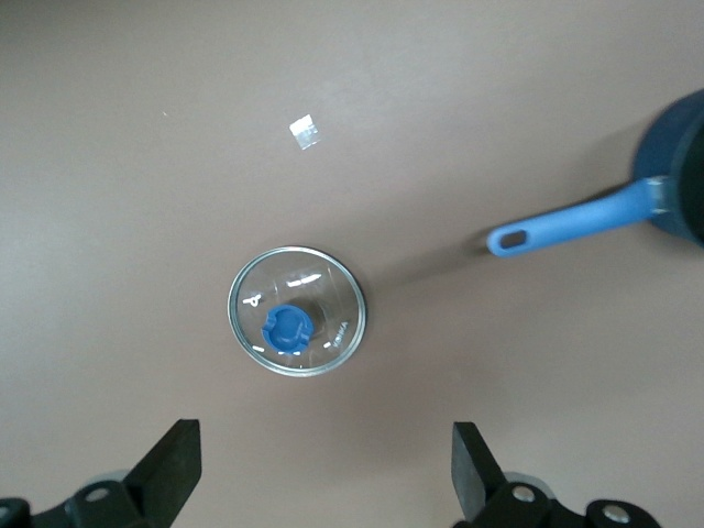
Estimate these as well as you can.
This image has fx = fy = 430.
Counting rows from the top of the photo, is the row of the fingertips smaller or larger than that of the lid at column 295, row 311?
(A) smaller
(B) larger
B

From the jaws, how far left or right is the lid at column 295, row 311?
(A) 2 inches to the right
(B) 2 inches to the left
B

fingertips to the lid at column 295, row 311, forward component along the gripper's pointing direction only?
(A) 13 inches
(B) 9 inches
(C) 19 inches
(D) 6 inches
A

